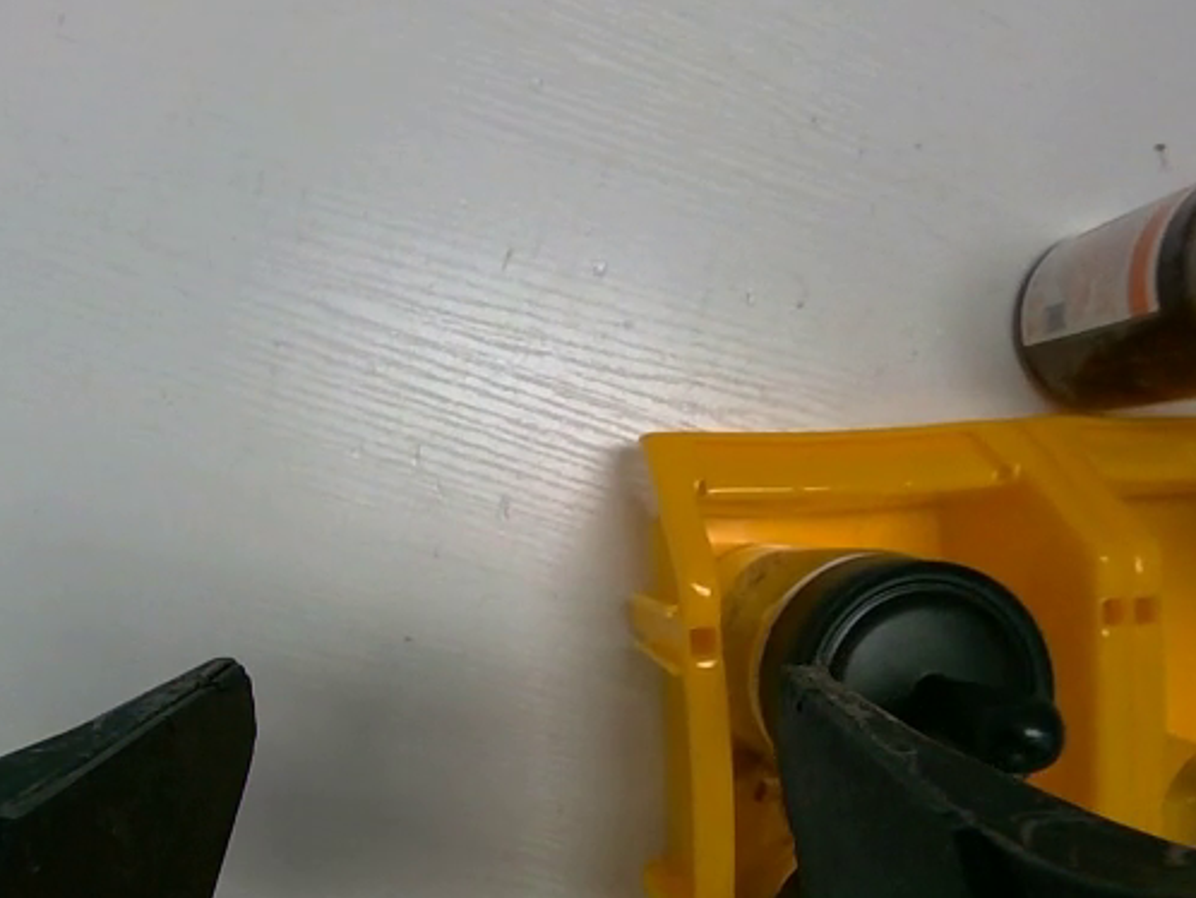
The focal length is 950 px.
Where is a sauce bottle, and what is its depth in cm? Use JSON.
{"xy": [1194, 296], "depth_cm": 24.4}
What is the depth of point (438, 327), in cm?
30.0
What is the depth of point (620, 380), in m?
0.308
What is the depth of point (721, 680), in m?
0.238
